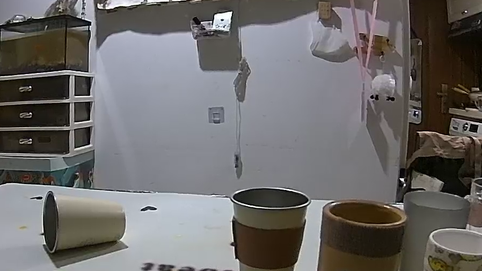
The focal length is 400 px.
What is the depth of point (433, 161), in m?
1.20
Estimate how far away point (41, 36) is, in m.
1.24
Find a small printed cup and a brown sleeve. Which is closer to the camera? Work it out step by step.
Small printed cup: pixel (461, 268), depth ≈ 24.4 cm
Brown sleeve: pixel (269, 248), depth ≈ 38.2 cm
Depths: 24.4 < 38.2
Closer: small printed cup
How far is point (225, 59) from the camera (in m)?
1.30
